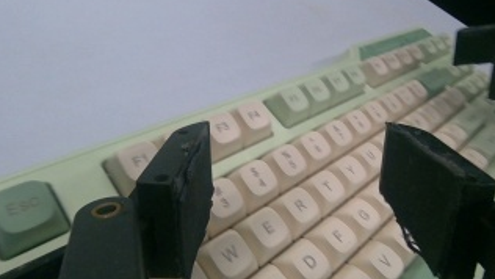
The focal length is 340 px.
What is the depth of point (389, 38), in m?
0.283
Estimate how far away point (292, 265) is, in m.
0.122
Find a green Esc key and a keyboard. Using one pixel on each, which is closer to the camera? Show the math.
Green Esc key: pixel (22, 210), depth: about 9.9 cm
Keyboard: pixel (307, 264), depth: about 12.5 cm
Comparison: 9.9 < 12.5
Answer: green Esc key
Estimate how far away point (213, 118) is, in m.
0.146
